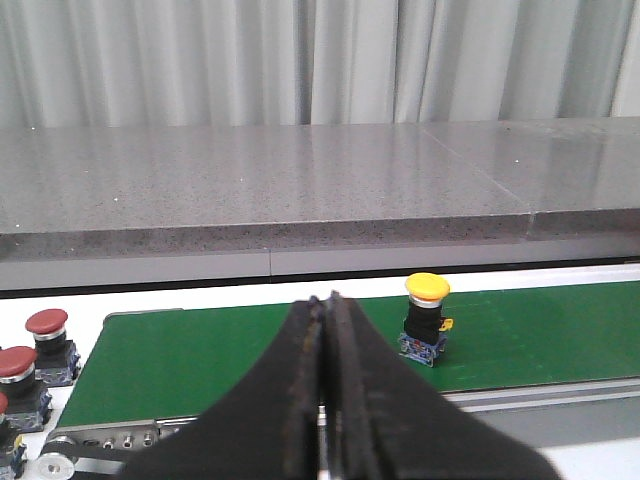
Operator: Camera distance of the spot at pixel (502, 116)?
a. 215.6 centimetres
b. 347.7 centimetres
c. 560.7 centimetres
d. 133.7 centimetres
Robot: d. 133.7 centimetres
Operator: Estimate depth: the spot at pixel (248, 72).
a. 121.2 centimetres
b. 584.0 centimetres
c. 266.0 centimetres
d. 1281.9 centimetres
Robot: a. 121.2 centimetres
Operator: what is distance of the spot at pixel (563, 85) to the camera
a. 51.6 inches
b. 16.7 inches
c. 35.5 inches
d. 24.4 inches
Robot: a. 51.6 inches
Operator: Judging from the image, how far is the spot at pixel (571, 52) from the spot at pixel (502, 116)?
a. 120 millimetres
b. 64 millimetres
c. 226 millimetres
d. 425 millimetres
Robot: c. 226 millimetres
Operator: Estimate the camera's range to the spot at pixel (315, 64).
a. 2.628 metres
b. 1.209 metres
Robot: b. 1.209 metres
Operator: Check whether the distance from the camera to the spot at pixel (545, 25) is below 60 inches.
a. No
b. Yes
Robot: b. Yes
